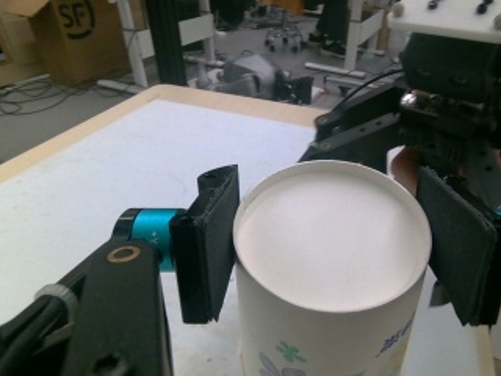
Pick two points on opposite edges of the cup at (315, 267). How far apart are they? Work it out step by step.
Real size ~ 4.8 cm
Edge pixels: (235, 267), (426, 267)
Apparent size = 426 - 235 = 191 px
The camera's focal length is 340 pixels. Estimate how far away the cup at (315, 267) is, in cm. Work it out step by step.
Depth = focal length * real size / apparent size = 340 * 4.8 / 191 = 8.5 cm
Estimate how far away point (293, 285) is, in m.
0.08
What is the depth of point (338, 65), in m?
2.81
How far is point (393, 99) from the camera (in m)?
0.20
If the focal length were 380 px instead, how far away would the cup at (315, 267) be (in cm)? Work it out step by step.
Depth = focal length * real size / apparent size = 380 * 4.8 / 191 = 9.5 cm
